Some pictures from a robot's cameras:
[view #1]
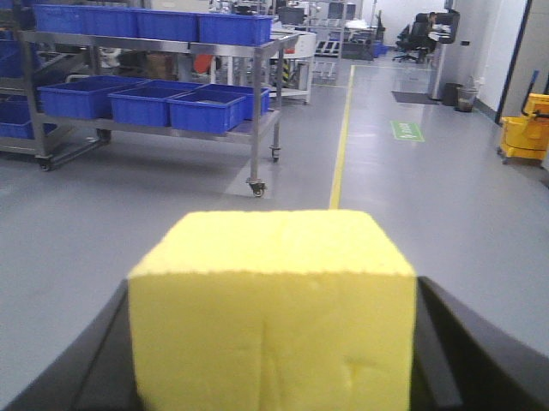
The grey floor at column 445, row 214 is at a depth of 2.41 meters.
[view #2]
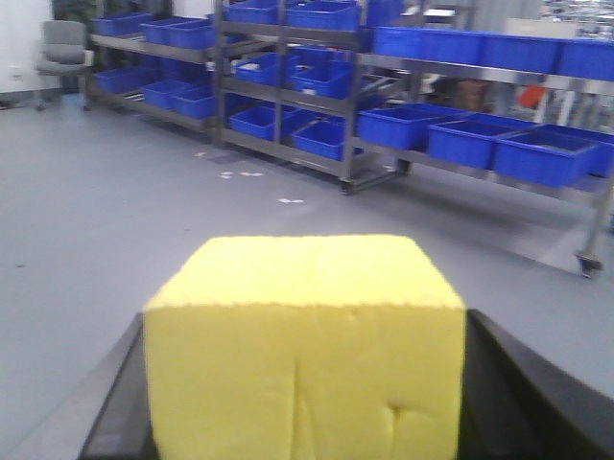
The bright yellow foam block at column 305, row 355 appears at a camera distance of 0.08 meters.
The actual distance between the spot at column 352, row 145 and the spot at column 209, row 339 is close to 2.37 meters.
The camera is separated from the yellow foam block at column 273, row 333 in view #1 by 0.07 meters.
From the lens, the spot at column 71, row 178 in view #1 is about 2.74 meters away.
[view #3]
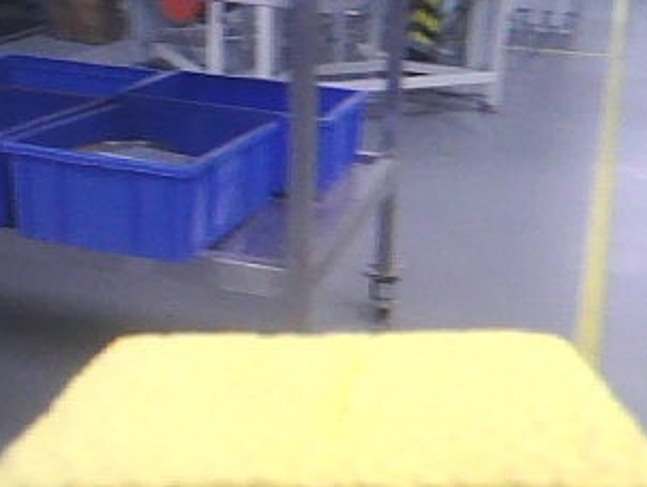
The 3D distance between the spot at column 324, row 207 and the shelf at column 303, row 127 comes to 0.40 meters.
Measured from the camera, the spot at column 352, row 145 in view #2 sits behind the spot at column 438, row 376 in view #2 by 2.32 meters.
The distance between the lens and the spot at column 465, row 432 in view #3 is 0.08 meters.
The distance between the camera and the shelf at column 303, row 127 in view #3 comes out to 1.69 meters.
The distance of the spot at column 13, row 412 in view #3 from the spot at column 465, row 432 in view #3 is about 2.07 meters.
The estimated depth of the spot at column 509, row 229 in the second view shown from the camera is 2.21 meters.
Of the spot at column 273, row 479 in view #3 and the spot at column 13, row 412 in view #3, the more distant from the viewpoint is the spot at column 13, row 412 in view #3.
